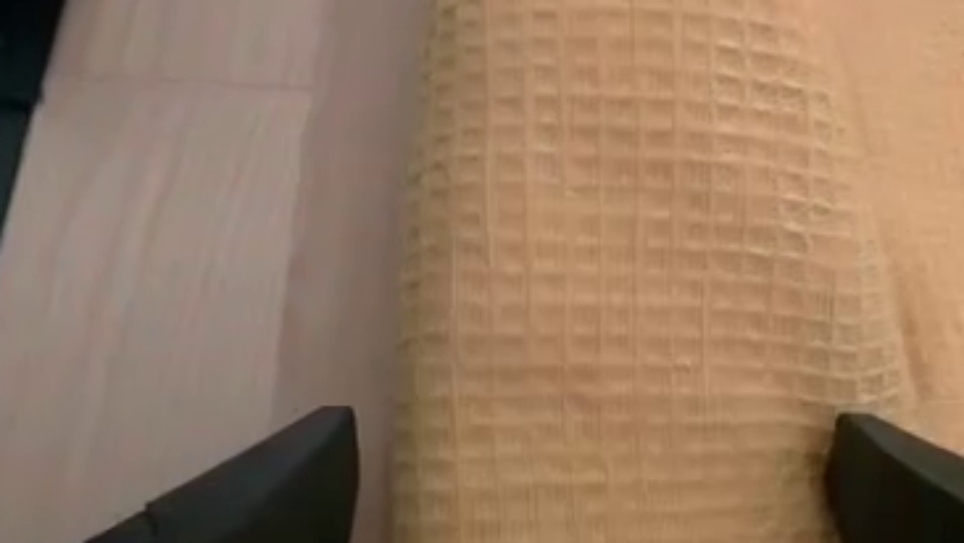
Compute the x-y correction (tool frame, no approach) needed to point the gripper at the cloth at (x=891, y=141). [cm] right 5.6 centimeters, up 2.8 centimeters
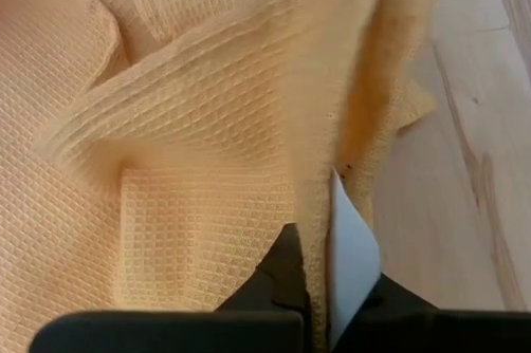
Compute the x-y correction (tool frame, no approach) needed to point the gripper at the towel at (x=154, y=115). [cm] left 5.3 centimeters, up 3.7 centimeters
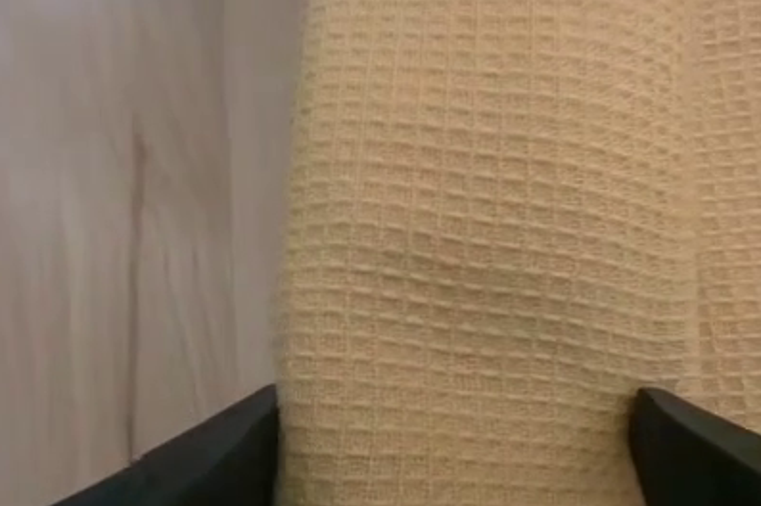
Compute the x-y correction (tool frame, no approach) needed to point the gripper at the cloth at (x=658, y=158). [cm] right 3.4 centimeters, up 4.1 centimeters
